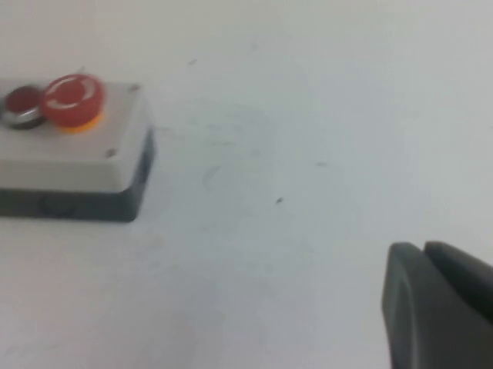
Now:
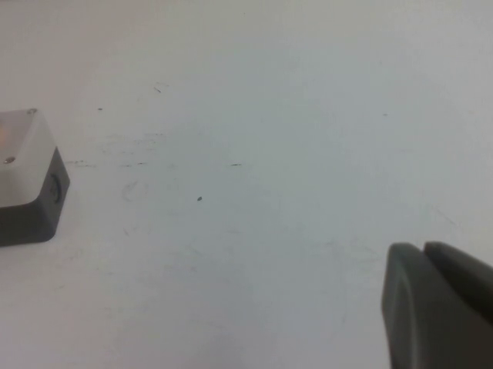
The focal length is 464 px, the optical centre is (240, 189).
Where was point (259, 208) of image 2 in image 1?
[338, 224]
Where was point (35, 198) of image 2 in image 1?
[127, 186]
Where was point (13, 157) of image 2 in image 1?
[115, 150]
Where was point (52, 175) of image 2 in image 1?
[143, 155]
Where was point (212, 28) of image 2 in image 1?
out of view
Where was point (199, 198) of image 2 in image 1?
[278, 199]
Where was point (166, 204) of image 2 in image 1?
[246, 199]
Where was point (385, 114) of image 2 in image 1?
[488, 132]
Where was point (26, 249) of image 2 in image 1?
[112, 223]
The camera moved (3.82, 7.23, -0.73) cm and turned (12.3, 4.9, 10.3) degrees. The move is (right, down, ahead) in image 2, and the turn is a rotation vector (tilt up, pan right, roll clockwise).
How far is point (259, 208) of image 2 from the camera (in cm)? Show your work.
Match in image 1: (338, 224)
Lens distortion: small
Without the rotation = (338, 224) rotated by (-12.3, -4.9, -10.3) degrees = (314, 310)
Parallax in y = 310 − 208 = 102 px
Pixels from centre = 310 − 189 = 121 px
Depth = (focal length × move down − pixels from centre × move ahead) / parallax = (464 × 7.23 − 121 × (-0.73)) / 102 = (3354.72 − (-88.33)) / 102 = 3443.05 / 102 = 33.8 cm
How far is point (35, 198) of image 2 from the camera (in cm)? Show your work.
Match in image 1: (127, 186)
Lens distortion: small
Without the rotation = (127, 186) rotated by (-12.3, -4.9, -10.3) degrees = (91, 313)
Parallax in y = 313 − 198 = 115 px
Pixels from centre = 313 − 189 = 124 px
Depth = (focal length × move down − pixels from centre × move ahead) / parallax = (464 × 7.23 − 124 × (-0.73)) / 115 = (3354.72 − (-90.52)) / 115 = 3445.24 / 115 = 30.0 cm
